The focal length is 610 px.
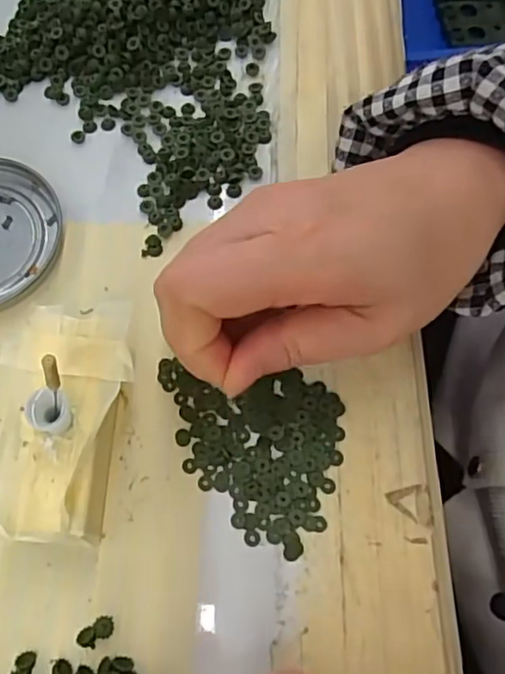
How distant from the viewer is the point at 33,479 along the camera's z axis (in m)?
0.203

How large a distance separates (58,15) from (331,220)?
218 mm

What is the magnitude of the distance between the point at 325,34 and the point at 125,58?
0.104 metres

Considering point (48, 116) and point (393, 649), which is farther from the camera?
point (48, 116)

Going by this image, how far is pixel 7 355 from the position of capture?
21.6cm

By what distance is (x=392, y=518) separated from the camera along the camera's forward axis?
0.240 m

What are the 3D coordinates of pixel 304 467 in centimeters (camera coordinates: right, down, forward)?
(1.8, 5.0, 24.3)

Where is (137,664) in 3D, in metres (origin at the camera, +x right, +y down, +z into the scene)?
(-0.042, 0.115, 0.216)

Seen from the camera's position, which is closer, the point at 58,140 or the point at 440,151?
the point at 440,151

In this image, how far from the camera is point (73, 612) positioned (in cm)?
22.0

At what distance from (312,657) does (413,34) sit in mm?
873

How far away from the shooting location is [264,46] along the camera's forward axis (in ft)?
1.043

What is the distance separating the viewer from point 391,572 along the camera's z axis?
233mm

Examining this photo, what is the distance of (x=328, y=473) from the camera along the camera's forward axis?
244 millimetres

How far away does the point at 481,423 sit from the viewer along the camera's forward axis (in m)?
0.339

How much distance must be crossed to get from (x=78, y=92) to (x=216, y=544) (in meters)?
0.228

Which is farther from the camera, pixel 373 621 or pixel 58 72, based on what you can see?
pixel 58 72

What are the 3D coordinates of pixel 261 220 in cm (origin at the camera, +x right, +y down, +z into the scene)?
(0.2, -3.7, 19.3)

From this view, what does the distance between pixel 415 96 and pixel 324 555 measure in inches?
6.84

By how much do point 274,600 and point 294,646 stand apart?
1.6 centimetres

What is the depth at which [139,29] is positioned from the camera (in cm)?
30.4
